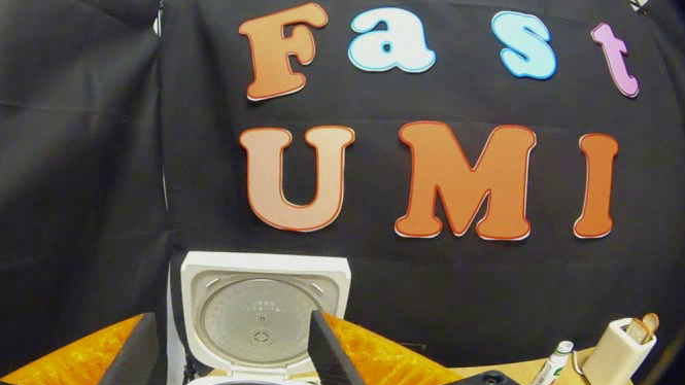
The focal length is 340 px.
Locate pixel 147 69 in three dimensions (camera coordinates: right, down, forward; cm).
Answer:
(-61.4, -47.6, 87.8)

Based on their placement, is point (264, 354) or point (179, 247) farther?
point (179, 247)

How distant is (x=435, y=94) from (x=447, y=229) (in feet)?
1.246

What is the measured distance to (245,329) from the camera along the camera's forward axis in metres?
0.449

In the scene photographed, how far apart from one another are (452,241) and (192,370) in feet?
3.463

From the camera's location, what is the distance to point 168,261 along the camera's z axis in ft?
3.163

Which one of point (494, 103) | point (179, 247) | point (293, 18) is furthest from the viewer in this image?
point (179, 247)

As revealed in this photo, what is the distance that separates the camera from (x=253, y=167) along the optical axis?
0.918 meters

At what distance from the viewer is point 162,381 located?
3.236 ft

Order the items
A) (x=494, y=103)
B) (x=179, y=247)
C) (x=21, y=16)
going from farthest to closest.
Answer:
1. (x=179, y=247)
2. (x=494, y=103)
3. (x=21, y=16)

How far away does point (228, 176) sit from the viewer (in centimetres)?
95.5

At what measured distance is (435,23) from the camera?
2.627ft

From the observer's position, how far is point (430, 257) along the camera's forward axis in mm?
817

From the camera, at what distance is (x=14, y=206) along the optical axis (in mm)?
404

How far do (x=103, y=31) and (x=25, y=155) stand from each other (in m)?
0.518

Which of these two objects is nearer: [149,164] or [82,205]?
[82,205]

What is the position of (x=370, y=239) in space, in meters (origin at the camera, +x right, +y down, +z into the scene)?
(0.076, 0.135, 0.849)

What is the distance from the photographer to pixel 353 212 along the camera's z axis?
85.5cm

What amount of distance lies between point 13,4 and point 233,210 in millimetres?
903

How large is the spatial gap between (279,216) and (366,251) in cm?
26.6

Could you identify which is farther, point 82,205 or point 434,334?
point 434,334

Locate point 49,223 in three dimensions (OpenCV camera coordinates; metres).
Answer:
(-0.622, 0.088, 0.504)

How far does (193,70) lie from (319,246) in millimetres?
763
